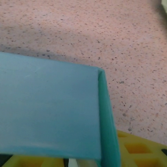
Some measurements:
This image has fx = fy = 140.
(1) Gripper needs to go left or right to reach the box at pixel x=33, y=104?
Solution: left
